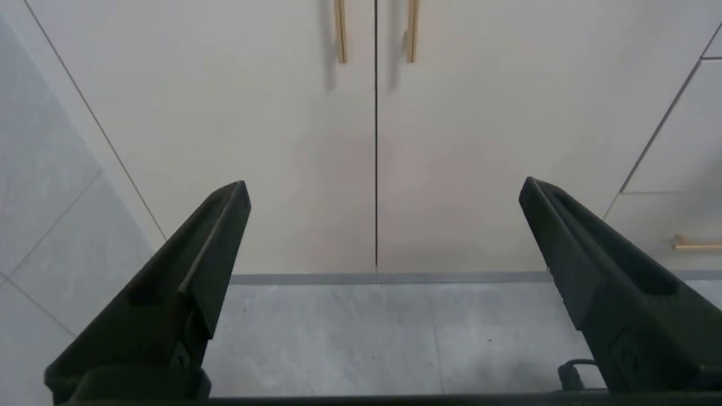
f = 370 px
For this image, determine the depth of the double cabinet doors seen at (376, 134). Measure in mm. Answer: 497 millimeters.
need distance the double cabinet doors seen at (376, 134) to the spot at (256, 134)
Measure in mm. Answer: 159 millimeters.
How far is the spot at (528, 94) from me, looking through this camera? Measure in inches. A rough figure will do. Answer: 18 inches.
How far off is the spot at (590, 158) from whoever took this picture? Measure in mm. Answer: 515 millimeters.
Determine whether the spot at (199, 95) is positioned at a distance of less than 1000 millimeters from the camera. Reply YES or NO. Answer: YES.
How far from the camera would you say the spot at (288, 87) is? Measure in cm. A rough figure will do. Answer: 45 centimeters.
